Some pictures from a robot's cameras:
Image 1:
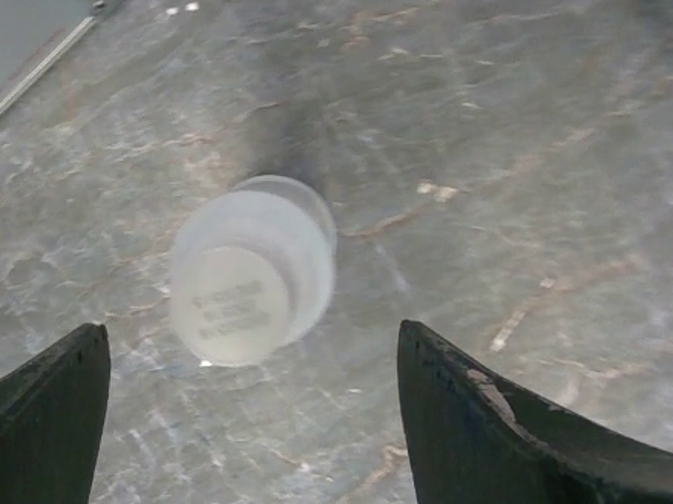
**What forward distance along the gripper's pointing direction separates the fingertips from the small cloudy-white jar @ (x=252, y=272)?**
11 mm

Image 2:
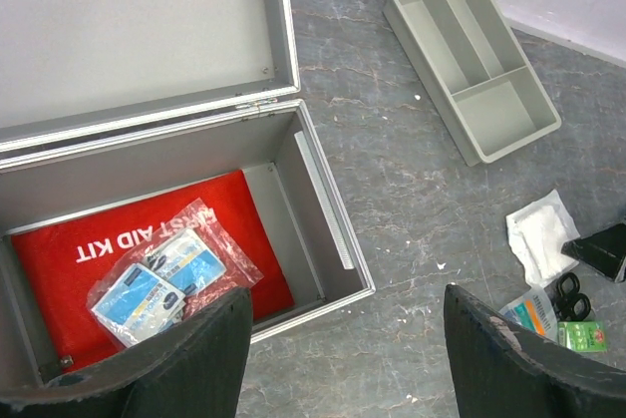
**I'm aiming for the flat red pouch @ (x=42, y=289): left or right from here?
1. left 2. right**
1. left

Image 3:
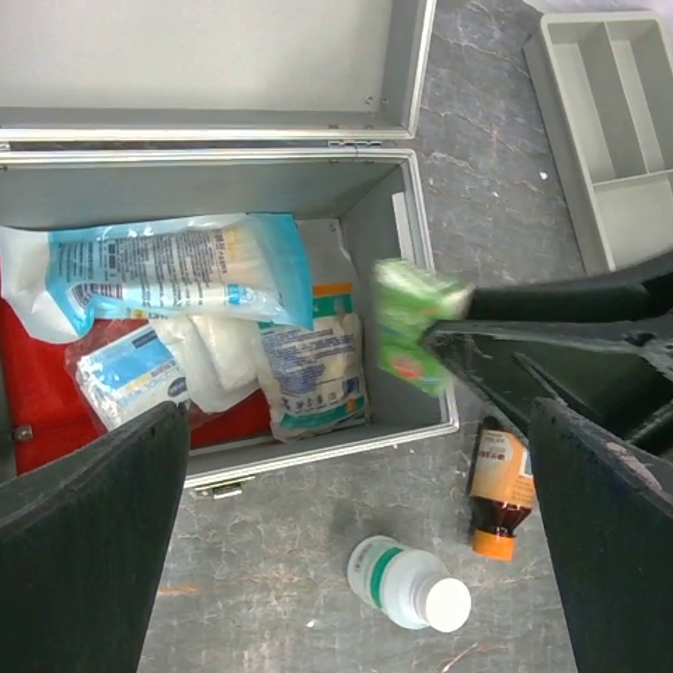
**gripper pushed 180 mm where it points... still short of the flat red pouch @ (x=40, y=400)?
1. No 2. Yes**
1. No

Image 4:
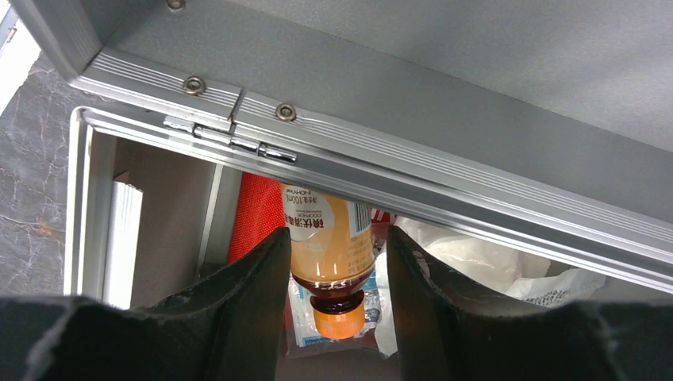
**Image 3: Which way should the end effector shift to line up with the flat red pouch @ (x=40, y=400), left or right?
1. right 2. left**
2. left

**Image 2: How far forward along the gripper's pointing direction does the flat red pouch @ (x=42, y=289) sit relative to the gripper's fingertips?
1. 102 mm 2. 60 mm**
1. 102 mm

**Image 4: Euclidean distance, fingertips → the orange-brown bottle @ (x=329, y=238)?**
11 mm

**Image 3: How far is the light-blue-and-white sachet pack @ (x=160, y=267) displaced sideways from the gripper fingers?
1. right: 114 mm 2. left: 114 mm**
2. left: 114 mm

